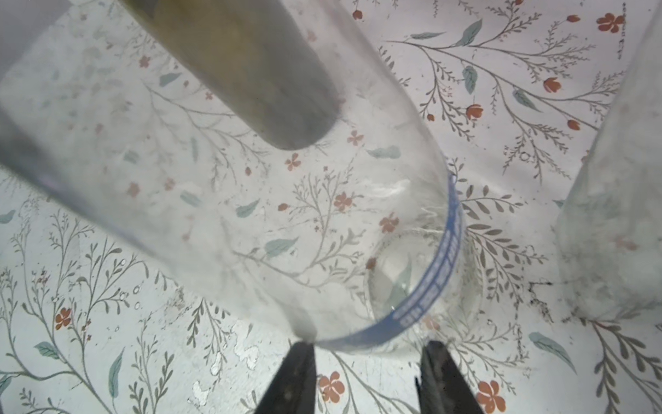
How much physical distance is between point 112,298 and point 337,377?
0.197m

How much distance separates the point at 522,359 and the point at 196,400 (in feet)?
0.663

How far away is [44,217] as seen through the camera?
1.265 ft

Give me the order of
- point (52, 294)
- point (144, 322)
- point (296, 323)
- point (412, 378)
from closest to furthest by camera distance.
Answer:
point (412, 378), point (296, 323), point (144, 322), point (52, 294)

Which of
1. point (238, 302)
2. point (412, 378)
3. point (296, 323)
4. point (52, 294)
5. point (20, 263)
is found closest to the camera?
point (412, 378)

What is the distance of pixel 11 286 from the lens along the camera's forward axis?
37.0cm

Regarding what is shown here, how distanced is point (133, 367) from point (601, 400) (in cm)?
29.2

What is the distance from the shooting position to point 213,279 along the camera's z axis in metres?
0.282

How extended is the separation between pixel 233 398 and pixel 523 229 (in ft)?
0.669

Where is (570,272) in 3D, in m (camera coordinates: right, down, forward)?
(0.130, 0.033, 0.192)

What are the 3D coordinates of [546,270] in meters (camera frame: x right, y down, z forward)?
(0.123, 0.033, 0.202)

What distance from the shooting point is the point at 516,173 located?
0.733 ft

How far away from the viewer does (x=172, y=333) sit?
28.8cm

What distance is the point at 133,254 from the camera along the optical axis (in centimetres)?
32.6

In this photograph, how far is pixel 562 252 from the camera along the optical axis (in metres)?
0.196

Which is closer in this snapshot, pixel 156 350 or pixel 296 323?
pixel 296 323

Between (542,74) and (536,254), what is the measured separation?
0.119 m

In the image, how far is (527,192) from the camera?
8.58 inches

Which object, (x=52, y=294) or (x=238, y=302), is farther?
(x=52, y=294)

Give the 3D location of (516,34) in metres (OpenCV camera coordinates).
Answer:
(0.140, -0.121, 0.251)

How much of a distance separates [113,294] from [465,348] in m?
0.270

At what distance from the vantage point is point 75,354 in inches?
12.46
